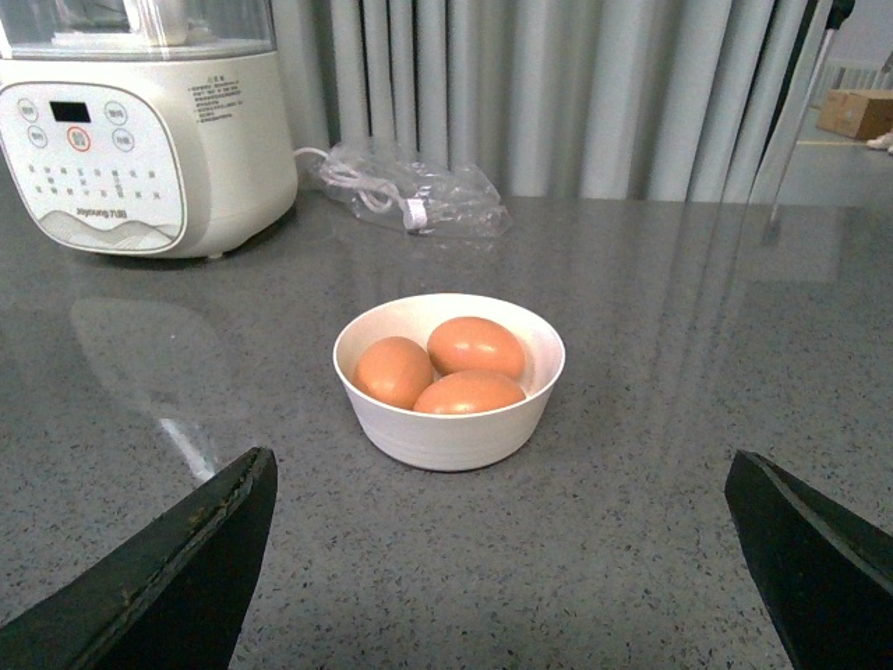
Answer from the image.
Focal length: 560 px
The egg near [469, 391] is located 6 in from the end effector's fingertips.
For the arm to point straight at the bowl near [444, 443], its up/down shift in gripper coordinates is 4 in down.
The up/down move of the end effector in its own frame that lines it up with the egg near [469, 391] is 3 in down.
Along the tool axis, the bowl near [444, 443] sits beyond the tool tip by 5 in.
